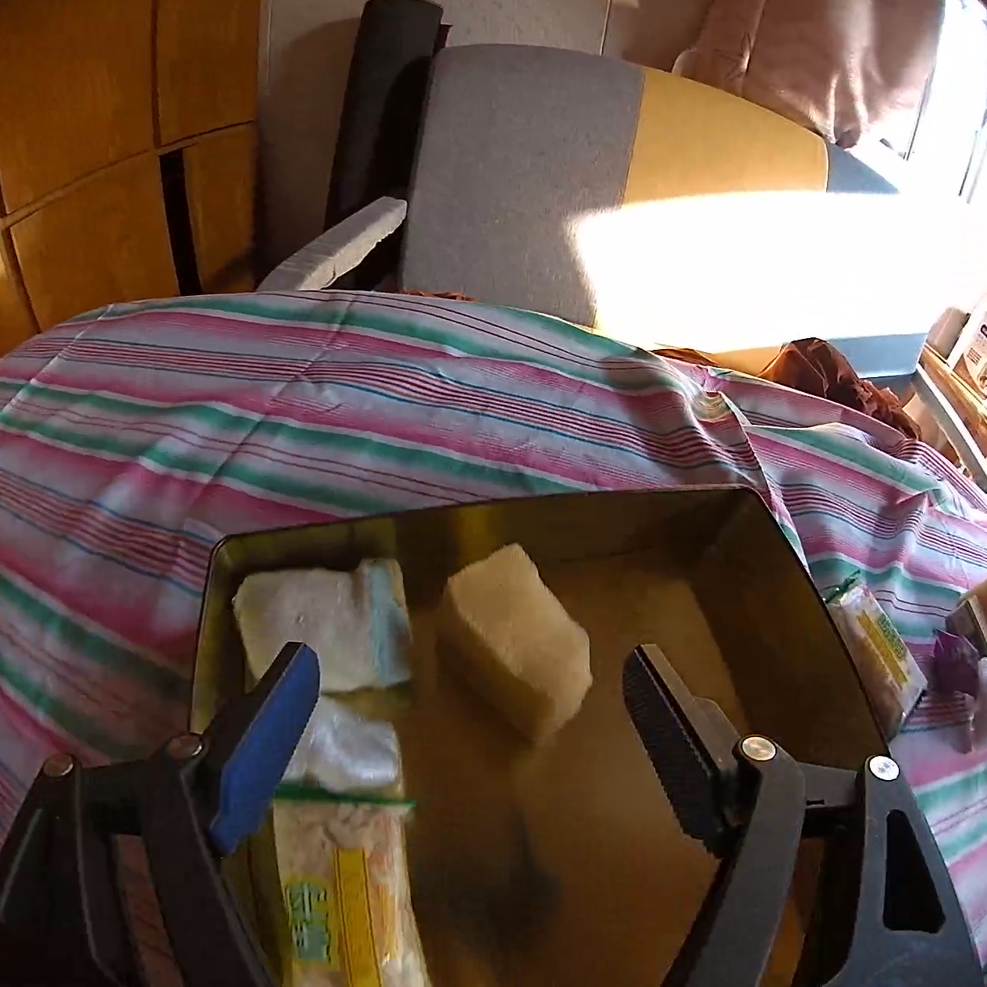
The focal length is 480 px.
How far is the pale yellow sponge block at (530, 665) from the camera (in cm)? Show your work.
Actual span ≈ 6.9 cm
Opposite edges: (459, 571), (570, 718)
Span in the image = √((570 − 459)² + (718 − 571)²) = 184 px
Depth = focal length × actual span / span in the image = 480 × 6.9 / 184 = 18.0 cm
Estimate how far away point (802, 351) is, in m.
0.536
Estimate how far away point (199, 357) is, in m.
0.352
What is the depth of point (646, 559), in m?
0.259
